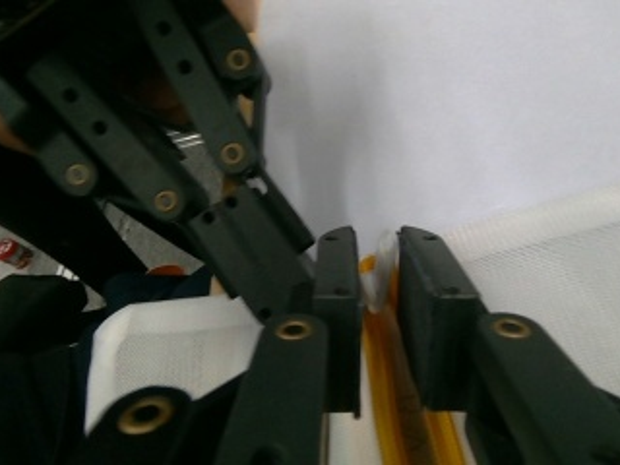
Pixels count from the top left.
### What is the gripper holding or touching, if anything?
It appears to have a small clear or whitish tab between its jaws, next to the orange-edged strip.

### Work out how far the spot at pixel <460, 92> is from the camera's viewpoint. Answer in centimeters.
Estimated at 15.6 centimeters.

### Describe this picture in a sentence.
Black gripper jaws close in on an orange-edged strip on a white mesh item, with a plain white surface behind it and another black jointed mechanism at the left.

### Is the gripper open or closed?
It is nearly closed, with a narrow gap between its jaws.

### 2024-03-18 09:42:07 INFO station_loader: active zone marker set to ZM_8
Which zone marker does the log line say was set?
The zone marker was set to ZM_8.

